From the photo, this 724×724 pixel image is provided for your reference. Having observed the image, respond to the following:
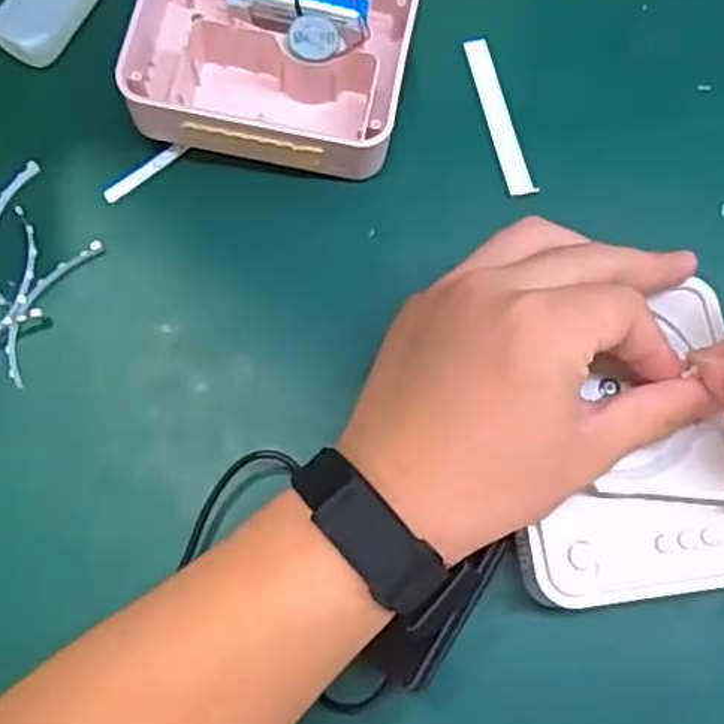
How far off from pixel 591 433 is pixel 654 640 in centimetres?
12.4

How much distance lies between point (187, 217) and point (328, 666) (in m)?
0.228

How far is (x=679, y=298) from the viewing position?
1.182ft

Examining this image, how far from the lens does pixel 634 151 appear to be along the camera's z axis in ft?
1.379

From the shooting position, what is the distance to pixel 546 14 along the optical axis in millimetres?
441

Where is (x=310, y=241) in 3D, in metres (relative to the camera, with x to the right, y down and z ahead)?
(-0.025, -0.060, 0.420)

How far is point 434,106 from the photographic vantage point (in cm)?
42.8

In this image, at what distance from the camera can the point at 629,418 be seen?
32.0cm

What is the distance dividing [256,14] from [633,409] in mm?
264

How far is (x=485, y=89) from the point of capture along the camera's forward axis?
430 mm

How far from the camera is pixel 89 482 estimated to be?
40.7cm

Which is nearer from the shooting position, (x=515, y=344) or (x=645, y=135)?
(x=515, y=344)

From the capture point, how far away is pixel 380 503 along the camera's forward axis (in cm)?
29.9

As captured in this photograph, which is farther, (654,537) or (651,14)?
(651,14)

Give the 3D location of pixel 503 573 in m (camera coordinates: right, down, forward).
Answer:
(0.061, 0.090, 0.373)

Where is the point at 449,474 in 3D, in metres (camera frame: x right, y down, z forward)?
(0.030, 0.038, 0.296)

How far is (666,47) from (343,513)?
300mm

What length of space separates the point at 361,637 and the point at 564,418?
0.350ft

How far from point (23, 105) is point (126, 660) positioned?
28.9cm

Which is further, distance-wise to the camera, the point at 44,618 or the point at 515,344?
the point at 44,618

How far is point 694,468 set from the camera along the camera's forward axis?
34.3cm

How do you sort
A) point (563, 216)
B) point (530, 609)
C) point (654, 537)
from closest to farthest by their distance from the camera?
point (654, 537), point (530, 609), point (563, 216)

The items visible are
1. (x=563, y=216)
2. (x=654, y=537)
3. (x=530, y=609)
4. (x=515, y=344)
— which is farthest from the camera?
(x=563, y=216)
